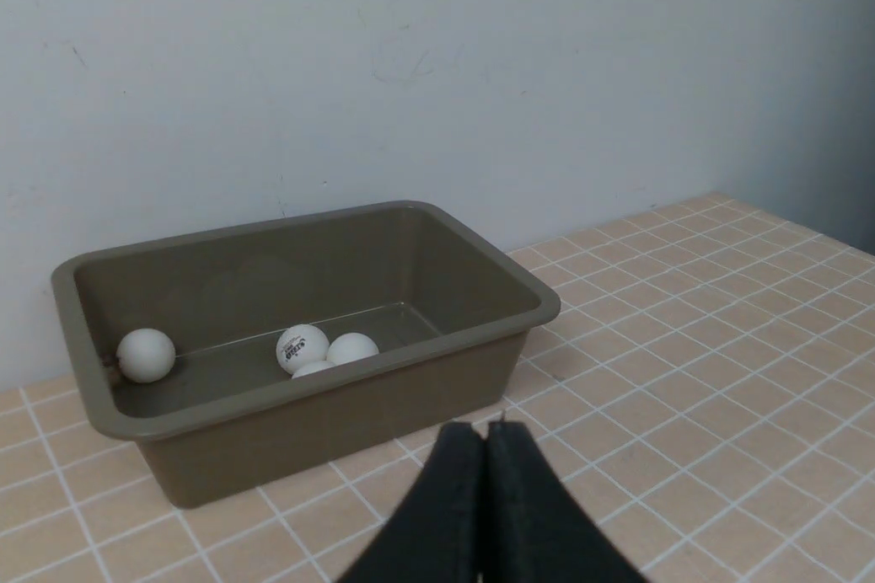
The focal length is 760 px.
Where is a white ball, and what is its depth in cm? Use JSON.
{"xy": [147, 350], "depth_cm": 54.3}
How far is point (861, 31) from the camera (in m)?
1.01
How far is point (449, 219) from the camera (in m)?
0.65
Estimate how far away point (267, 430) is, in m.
0.44
